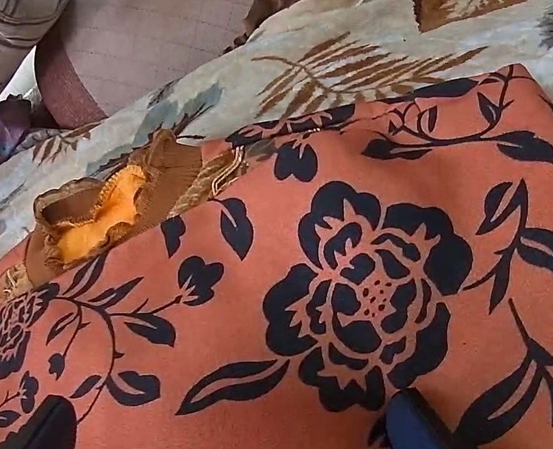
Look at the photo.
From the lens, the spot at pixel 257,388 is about 11.6 centimetres away.
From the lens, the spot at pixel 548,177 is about 11.6 centimetres away.
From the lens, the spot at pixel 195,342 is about 13.6 centimetres away.
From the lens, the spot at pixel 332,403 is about 10.7 centimetres away.
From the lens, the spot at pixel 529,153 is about 12.7 centimetres away.
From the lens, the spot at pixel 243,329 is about 13.3 centimetres away.
